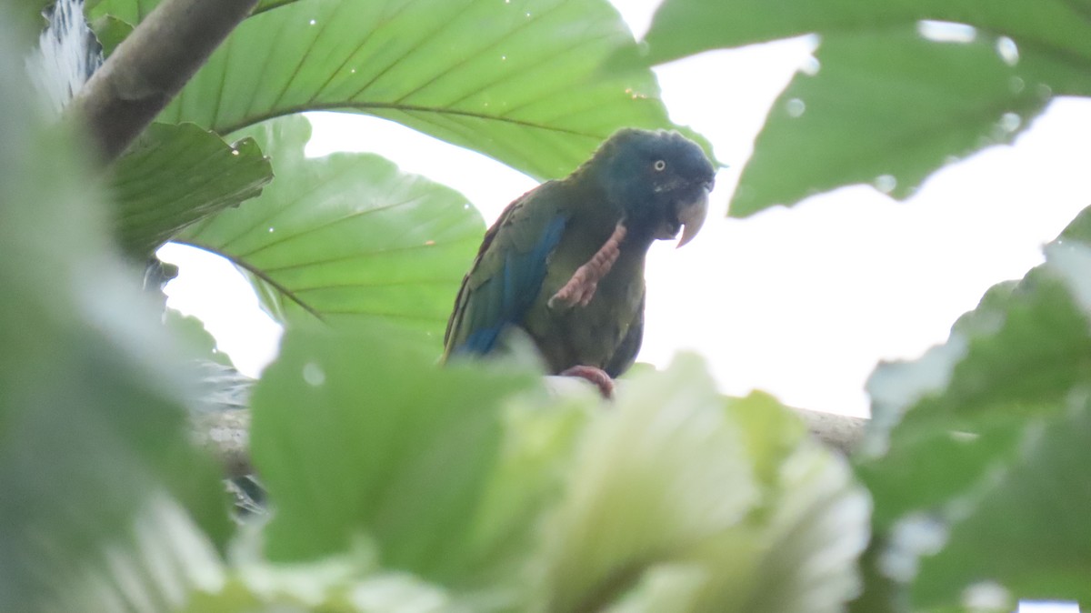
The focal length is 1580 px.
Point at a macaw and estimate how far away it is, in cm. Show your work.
Location: (584, 256)
Endpoints: (448, 357), (693, 142)
Span in pixels = √((693 - 448)² + (357 - 142)²) = 326 px
Real span ≈ 21.2 cm
Distance = focal length · real span / span in pixels = 1580 · 21.2 / 326 = 102.7 cm
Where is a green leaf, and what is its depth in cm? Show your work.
Location: (345, 236)
Endpoints: (191, 228), (468, 266)
Span in pixels = √((468 - 191)² + (266 - 228)²) = 280 px
Real span ≈ 16.0 cm
Distance = focal length · real span / span in pixels = 1580 · 16.0 / 280 = 90.3 cm
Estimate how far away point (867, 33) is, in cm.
45.3
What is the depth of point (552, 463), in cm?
41.7
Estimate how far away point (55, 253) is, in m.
0.40
